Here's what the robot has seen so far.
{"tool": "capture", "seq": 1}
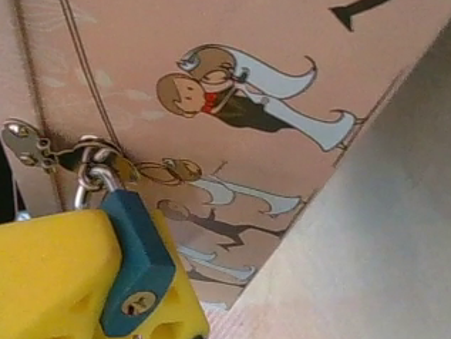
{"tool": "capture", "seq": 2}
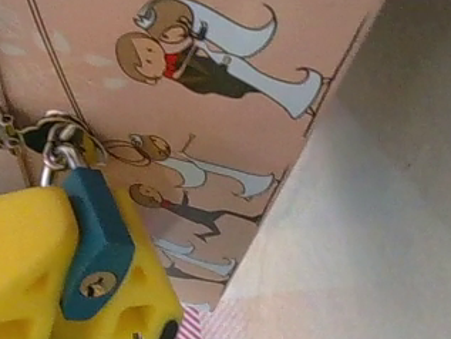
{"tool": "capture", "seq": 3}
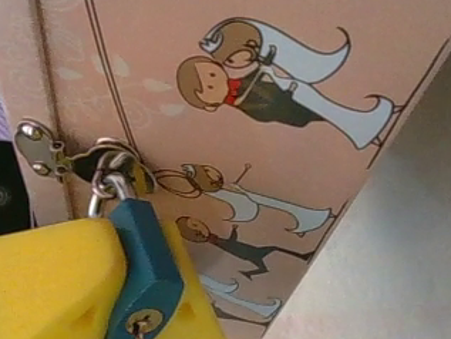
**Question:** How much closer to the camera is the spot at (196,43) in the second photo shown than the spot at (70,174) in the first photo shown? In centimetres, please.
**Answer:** 4.5 centimetres

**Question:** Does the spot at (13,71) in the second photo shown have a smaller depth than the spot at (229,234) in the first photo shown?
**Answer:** Yes

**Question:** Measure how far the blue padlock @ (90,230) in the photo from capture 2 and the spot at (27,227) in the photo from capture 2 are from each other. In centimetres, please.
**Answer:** 1.3 centimetres

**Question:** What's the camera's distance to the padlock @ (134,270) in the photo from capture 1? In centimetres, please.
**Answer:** 11.6 centimetres

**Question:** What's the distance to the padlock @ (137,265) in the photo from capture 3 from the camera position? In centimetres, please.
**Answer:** 10.8 centimetres

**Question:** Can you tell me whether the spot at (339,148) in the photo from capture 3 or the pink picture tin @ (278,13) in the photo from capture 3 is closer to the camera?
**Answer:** The pink picture tin @ (278,13) in the photo from capture 3

